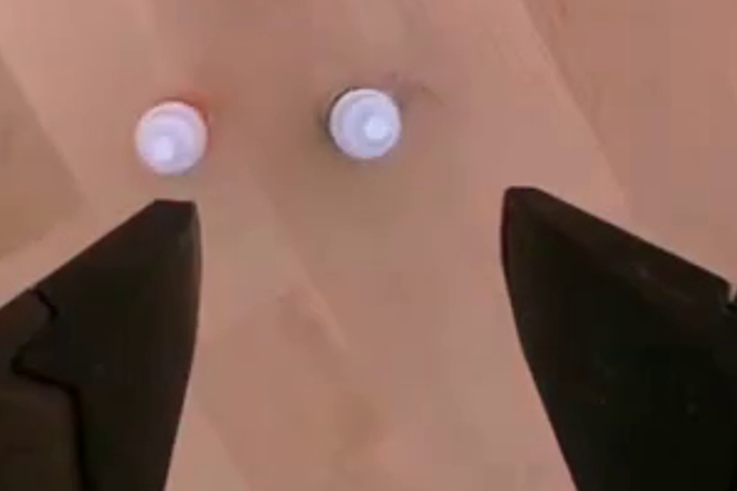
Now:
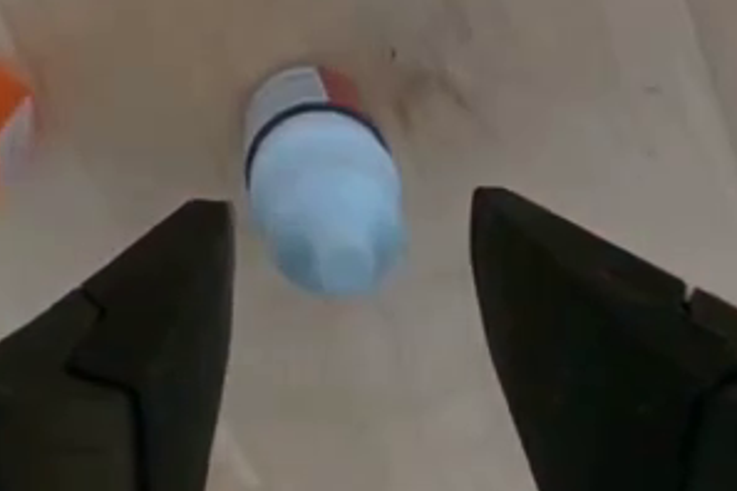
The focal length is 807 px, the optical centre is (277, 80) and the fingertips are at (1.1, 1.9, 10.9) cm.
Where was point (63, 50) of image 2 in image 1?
[226, 88]
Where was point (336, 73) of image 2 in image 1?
[368, 86]
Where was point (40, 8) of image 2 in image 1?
[212, 66]
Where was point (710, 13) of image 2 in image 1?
[558, 45]
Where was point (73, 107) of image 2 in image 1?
[233, 113]
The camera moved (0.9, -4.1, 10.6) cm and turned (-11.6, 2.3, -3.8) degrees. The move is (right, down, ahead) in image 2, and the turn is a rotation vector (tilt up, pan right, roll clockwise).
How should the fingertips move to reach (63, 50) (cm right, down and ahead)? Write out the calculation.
In image 1: (226, 88)
Lens distortion: small
With the camera's turn undone = (226, 88) rotated by (11.6, -2.3, 3.8) degrees = (197, -82)
Disparity in x = 197 − 63 = 134 px
Pixels from centre = 197 − 277 = -80 px
Depth = (focal length × move right − pixels from centre × move ahead) ÷ disparity = (807 × 0.9 − (-80) × 10.6) ÷ 134 = (726.3 − (-848)) ÷ 134 = 1574.3 ÷ 134 = 11.7 cm
Right of the camera = (x − centre x) × depth ÷ focal length = (63 − 277) × 11.7 ÷ 807 = -3.1 cm
Down from the camera = (y − centre y) × depth ÷ focal length = (50 − 80) × 11.7 ÷ 807 = -0.4 cm
From the fingertips = (right, down, depth) − fingertips = (-3.1, -0.4, 11.7) − (1.1, 1.9, 10.9) = (-4.2, -2.3, 0.8) cm
Between the fingers? no
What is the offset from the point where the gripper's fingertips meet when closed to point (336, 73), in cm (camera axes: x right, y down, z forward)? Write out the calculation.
In image 1: (368, 86)
Lens distortion: small
With the camera's turn undone = (368, 86) rotated by (11.6, -2.3, 3.8) degrees = (341, -74)
Disparity in y = -74 − 73 = -147 px
Pixels from centre = -74 − 80 = -154 px
Depth = (focal length × move down − pixels from centre × move ahead) ÷ disparity = (807 × (-4.1) − (-154) × 10.6) ÷ (-147) = (-3308.7 − (-1632.4)) ÷ (-147) = -1676.3 ÷ (-147) = 11.4 cm
Right of the camera = (x − centre x) × depth ÷ focal length = (336 − 277) × 11.4 ÷ 807 = 0.8 cm
Down from the camera = (y − centre y) × depth ÷ focal length = (73 − 80) × 11.4 ÷ 807 = -0.1 cm
From the fingertips = (right, down, depth) − fingertips = (0.8, -0.1, 11.4) − (1.1, 1.9, 10.9) = (-0.3, -2.0, 0.5) cm
Between the fingers? maybe
